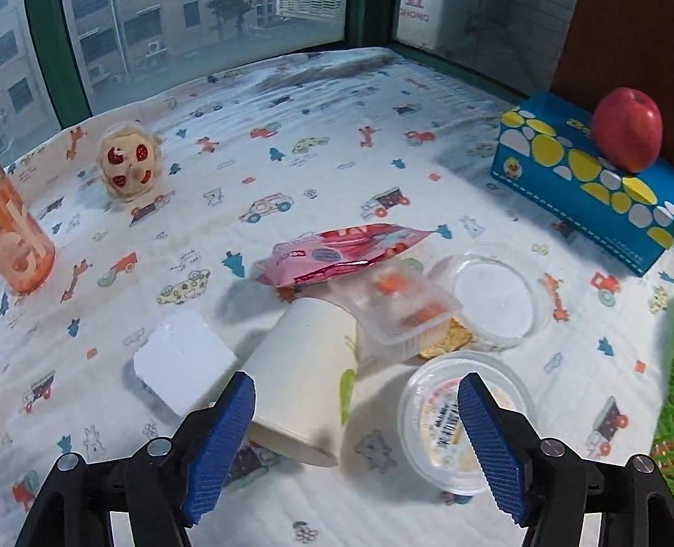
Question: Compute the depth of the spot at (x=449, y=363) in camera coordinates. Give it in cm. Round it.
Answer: 21 cm

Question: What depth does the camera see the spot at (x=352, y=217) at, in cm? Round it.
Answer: 32 cm

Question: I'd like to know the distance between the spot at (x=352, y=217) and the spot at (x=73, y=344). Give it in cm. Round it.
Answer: 28 cm

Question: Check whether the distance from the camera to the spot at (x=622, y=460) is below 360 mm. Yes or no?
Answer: Yes

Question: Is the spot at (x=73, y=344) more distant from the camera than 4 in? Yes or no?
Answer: Yes

